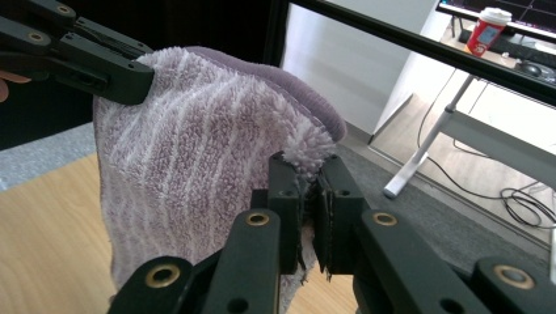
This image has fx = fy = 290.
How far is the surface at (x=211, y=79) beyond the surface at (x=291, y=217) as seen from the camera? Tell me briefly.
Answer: About 51 mm.
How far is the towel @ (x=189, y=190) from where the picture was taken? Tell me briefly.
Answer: Roughly 134 mm from the viewpoint.
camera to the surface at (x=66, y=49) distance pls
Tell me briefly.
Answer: Close to 124 mm.
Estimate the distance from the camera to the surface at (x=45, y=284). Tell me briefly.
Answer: Roughly 368 mm from the viewpoint.
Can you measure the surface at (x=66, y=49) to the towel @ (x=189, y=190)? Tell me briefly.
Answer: Somewhere around 82 mm.
